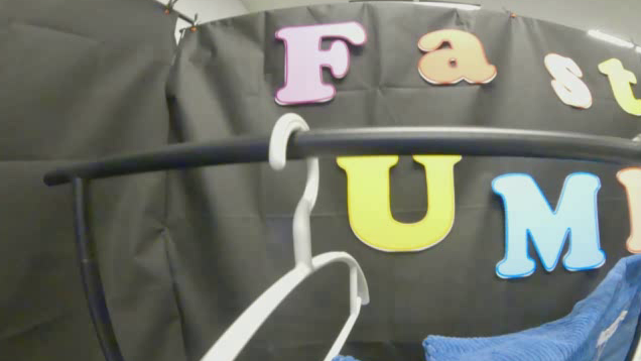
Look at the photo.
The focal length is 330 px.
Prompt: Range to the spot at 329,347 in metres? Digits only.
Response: 0.717

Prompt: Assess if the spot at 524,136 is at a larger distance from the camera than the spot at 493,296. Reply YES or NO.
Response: NO

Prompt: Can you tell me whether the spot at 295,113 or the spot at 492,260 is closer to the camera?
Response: spot at 492,260

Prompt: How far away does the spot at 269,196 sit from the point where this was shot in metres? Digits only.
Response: 0.849

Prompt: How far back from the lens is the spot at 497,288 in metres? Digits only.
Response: 0.696

